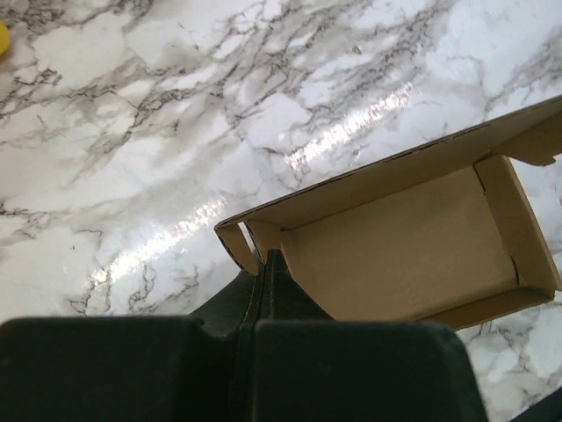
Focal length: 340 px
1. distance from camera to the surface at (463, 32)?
about 240mm
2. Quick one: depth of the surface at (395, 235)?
about 217mm
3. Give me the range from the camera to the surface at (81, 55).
about 220mm
